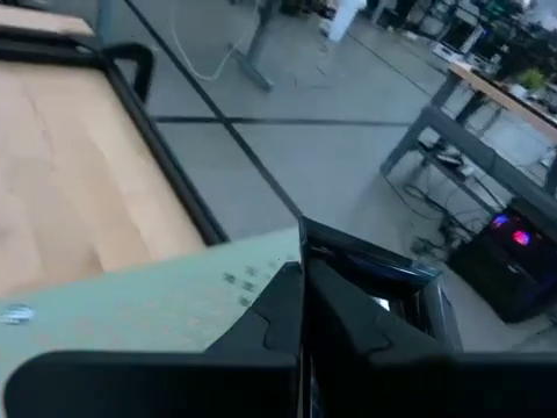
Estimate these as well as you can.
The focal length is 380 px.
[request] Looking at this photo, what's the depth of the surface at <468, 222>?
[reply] 254.4 cm.
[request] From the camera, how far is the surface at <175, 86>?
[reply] That's 242.4 cm.
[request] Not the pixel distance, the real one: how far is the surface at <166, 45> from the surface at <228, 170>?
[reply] I get 143.8 cm.
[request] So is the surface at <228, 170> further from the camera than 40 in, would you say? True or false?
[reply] true
